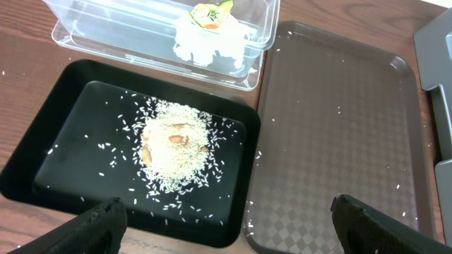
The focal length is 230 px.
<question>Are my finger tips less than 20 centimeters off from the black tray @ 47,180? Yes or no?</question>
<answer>no</answer>
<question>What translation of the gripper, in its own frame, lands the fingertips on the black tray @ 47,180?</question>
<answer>22.2 centimeters left, 11.1 centimeters down, 15.1 centimeters forward</answer>
